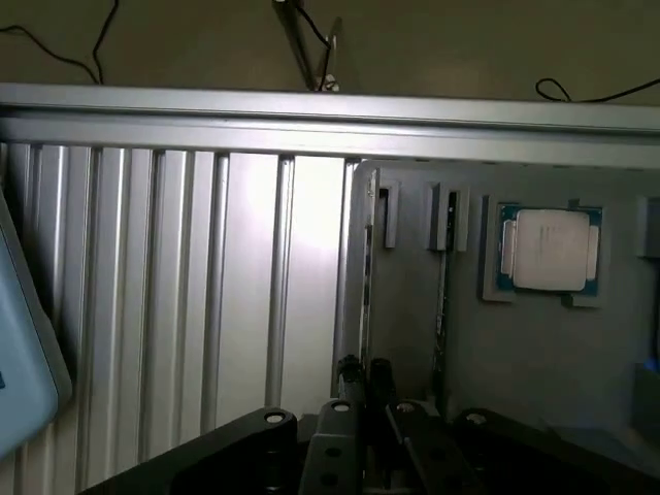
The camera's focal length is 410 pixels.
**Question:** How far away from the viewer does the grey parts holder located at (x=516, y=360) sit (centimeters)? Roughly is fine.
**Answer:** 23

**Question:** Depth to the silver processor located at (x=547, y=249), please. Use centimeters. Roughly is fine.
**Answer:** 21

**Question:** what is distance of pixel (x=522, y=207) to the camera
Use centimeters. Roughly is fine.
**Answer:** 22

